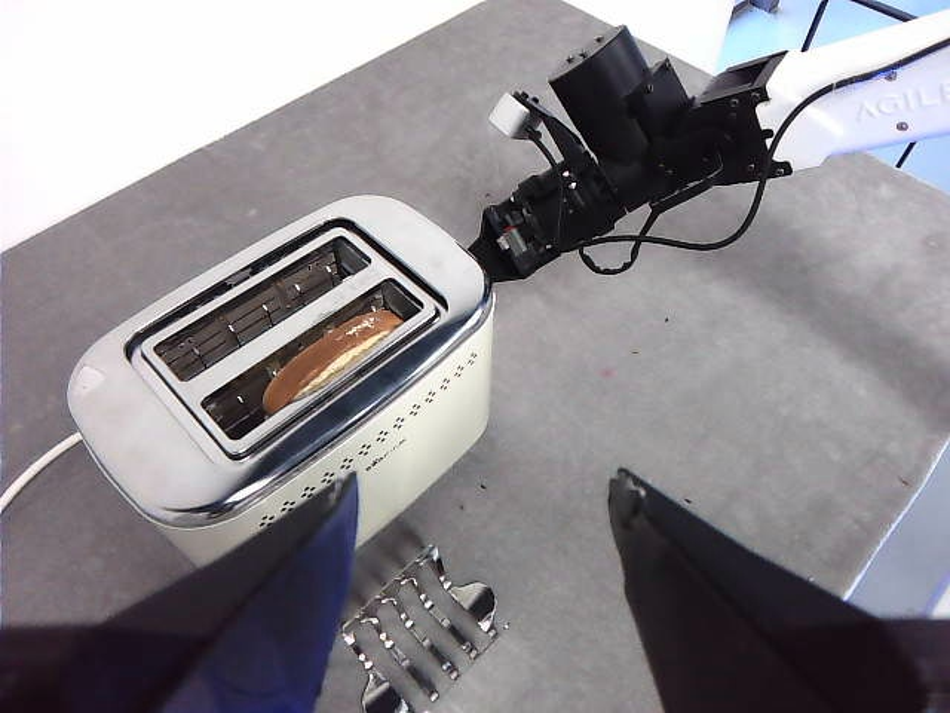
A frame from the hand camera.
(1) The gripper won't move. Which way, right or left in this image, does the bread at (351, 337) have to travel to get in line with it?
Solution: right
(2) In the picture, is the toaster at (166, 392) further left or further right than the bread at (351, 337)?
Solution: left
